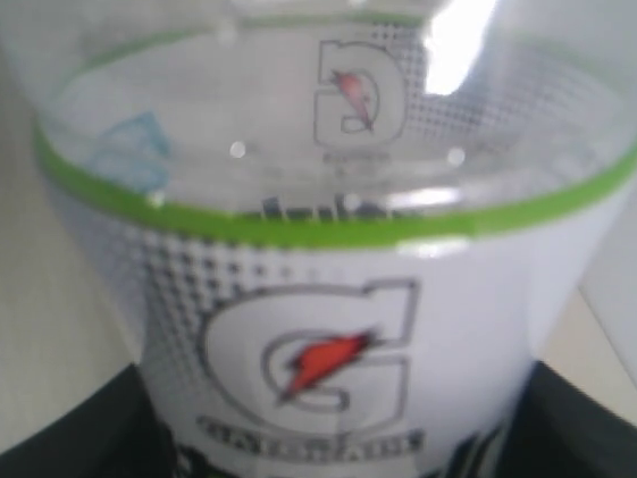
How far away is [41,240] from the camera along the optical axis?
18.2cm

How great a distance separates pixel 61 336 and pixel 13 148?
0.07 meters

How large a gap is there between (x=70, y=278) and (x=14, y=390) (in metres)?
0.04

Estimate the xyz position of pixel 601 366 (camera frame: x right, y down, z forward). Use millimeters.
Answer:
(142, 63, 284)

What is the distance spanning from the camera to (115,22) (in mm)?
240

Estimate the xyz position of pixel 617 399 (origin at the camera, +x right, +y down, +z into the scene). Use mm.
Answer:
(147, 78, 279)

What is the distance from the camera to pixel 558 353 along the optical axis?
274mm

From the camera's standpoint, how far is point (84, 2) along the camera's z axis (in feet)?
0.77

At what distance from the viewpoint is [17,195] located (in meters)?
0.18

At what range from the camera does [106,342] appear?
178mm

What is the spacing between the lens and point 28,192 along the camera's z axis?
18.6cm

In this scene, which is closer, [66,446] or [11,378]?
[66,446]

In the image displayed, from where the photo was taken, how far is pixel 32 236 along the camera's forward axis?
0.18 m

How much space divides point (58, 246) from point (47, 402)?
48 millimetres

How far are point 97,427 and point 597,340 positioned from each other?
0.28 metres

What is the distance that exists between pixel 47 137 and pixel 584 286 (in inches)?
10.22

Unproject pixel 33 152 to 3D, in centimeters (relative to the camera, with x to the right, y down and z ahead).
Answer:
(-9.7, -3.0, 19.3)

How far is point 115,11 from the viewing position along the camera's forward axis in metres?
0.24
